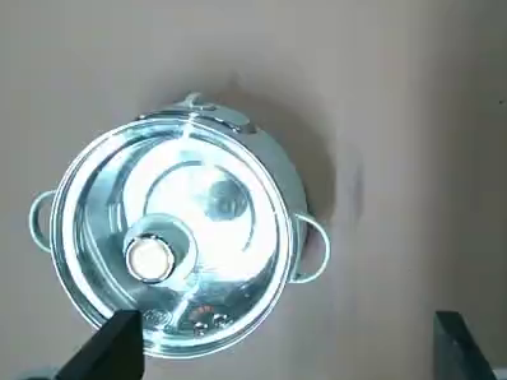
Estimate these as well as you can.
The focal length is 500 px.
axial distance tip to the lid ... 0.299 m.
the lid horizontal side vs hand ... Left.
